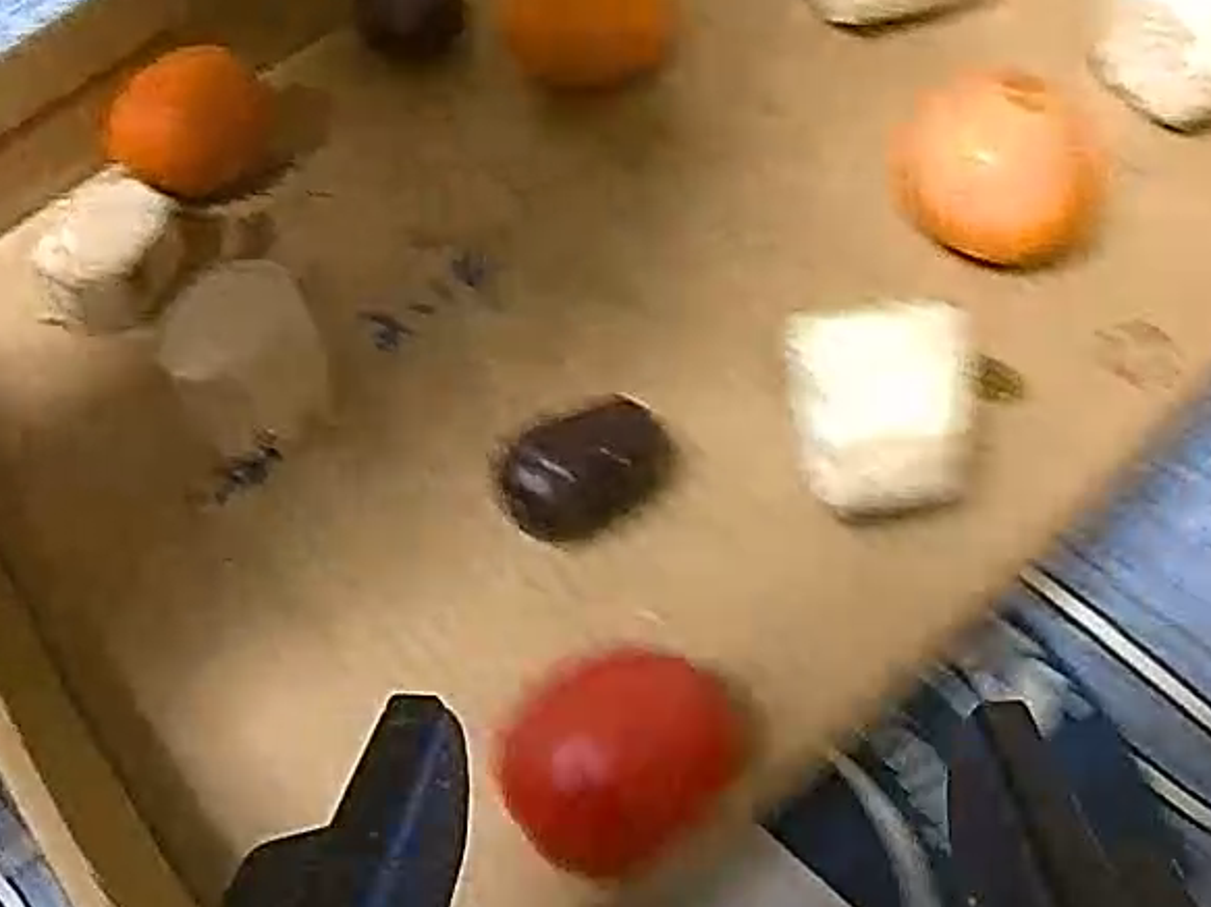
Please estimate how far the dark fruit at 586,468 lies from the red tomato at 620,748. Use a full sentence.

The real-world distance between the dark fruit at 586,468 and the red tomato at 620,748 is approximately 5 centimetres.

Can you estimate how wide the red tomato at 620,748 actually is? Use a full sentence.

A grasp on the red tomato at 620,748 requires a jaw opening of about 3 centimetres.

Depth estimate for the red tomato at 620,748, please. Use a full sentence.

The distance from the camera to the red tomato at 620,748 is 15 centimetres.

